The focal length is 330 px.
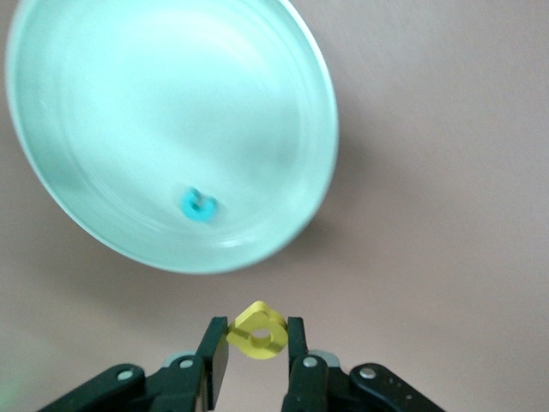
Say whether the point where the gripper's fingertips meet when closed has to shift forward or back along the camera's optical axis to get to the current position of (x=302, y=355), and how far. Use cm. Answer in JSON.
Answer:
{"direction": "back", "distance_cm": 4.2}

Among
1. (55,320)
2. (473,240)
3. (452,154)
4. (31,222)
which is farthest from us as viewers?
(55,320)

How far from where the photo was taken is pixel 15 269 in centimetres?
29.1

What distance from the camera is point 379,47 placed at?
19.4 cm

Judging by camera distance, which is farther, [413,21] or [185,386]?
[413,21]

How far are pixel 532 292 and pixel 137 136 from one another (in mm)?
316

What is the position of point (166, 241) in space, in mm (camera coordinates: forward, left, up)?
(248, 82, -24)

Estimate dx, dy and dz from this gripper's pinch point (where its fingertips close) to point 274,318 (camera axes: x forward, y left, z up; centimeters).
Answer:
(-2.1, -0.9, 1.5)

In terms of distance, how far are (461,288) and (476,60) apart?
166mm

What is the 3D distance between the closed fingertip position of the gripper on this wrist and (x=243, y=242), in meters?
0.08

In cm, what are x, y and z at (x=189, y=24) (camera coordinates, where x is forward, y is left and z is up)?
(19.4, 5.2, 10.9)

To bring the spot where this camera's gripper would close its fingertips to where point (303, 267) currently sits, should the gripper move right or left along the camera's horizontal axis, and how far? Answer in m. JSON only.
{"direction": "right", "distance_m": 0.031}

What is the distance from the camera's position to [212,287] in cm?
28.1

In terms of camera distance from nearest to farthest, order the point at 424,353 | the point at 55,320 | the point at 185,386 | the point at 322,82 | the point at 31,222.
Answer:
the point at 185,386 → the point at 322,82 → the point at 31,222 → the point at 424,353 → the point at 55,320

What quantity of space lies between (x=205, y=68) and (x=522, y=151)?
208 millimetres

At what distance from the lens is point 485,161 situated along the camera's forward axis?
21.6 cm

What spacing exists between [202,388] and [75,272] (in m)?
0.24

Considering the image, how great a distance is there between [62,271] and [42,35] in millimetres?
190

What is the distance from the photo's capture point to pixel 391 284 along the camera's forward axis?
0.866ft

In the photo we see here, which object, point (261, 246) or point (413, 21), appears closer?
point (413, 21)

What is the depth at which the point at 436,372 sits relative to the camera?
0.30m

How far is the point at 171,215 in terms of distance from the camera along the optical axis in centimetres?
24.8

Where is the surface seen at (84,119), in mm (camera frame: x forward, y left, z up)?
(222, 130, 61)

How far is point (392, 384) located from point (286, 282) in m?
0.17

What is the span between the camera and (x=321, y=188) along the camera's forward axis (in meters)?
0.20

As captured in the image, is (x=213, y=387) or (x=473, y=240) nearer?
(x=213, y=387)

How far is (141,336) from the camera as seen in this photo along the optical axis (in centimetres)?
31.3
